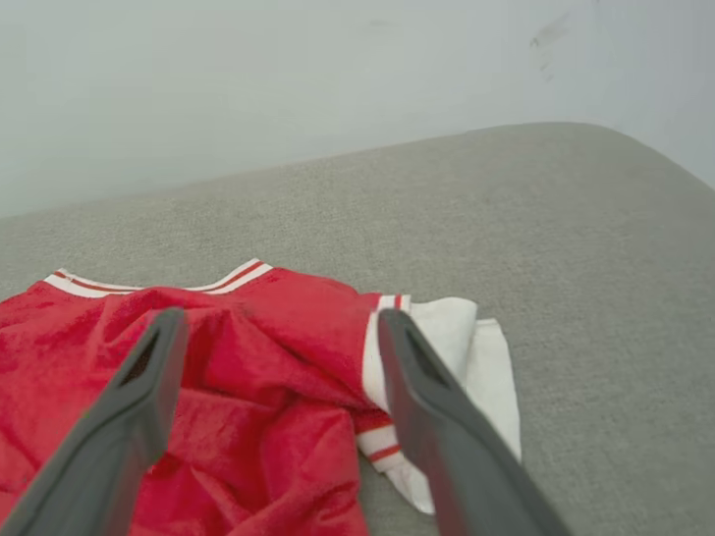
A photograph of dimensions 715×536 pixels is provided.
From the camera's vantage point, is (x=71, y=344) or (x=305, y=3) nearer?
(x=71, y=344)

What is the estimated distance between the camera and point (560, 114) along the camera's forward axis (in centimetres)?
67.7

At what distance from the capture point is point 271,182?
1.402 ft

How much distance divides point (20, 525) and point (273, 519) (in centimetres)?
11.7

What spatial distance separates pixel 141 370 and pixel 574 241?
303mm

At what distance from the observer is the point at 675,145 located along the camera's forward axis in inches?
29.13

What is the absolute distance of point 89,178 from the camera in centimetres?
59.6

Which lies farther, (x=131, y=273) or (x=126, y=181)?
(x=126, y=181)

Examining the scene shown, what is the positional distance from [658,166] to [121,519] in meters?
0.460

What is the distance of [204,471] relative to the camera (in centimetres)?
17.4

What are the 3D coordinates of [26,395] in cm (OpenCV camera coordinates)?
(-18.4, 7.1, 23.7)

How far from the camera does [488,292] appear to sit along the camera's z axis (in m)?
0.294

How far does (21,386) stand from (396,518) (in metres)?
0.213

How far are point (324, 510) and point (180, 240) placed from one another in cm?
24.9

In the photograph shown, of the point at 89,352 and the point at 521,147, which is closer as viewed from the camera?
the point at 89,352

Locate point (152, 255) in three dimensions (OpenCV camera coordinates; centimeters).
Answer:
(-15.2, -1.0, 33.9)

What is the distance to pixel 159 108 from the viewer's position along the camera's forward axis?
0.566 meters

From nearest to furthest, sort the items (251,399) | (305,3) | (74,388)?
(251,399)
(74,388)
(305,3)

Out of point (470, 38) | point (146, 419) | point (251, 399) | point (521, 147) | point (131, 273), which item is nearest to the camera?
point (146, 419)

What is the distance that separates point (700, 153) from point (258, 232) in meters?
0.698

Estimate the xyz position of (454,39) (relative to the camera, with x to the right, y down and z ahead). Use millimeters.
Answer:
(109, -265, 594)

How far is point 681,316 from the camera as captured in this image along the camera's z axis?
28.0 centimetres

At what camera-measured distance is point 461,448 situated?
3.04 inches
